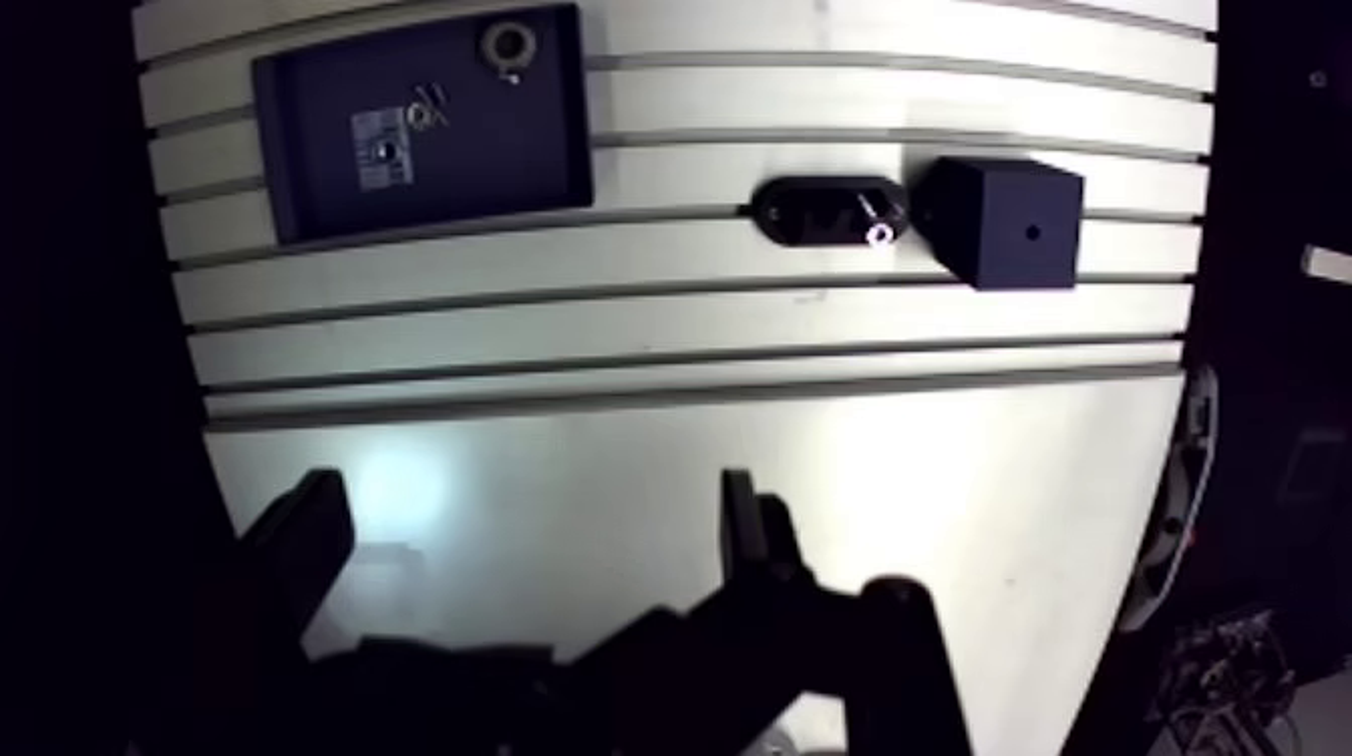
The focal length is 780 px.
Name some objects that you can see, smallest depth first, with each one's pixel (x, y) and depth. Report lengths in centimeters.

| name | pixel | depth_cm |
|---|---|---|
| metal ring | [520, 61] | 42.2 |
| dark blue box | [998, 224] | 42.6 |
| metal ring | [419, 115] | 44.1 |
| dark blue tray | [341, 157] | 44.7 |

